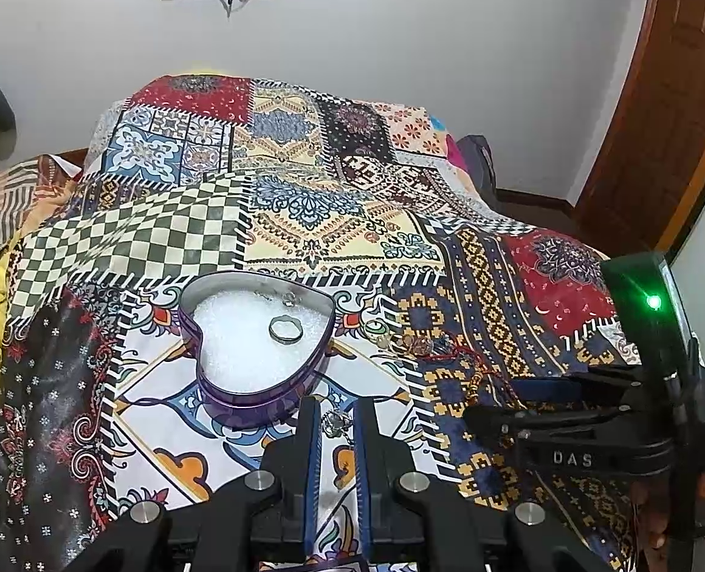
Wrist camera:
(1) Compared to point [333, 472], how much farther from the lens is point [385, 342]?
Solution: 9.2 cm
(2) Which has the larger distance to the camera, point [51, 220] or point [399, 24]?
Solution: point [399, 24]
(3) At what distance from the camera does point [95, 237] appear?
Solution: 29.7 cm
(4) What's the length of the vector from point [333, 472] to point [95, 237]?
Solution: 30.5 cm
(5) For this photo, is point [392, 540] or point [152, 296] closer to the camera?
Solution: point [392, 540]
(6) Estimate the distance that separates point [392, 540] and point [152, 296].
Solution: 24.2 cm
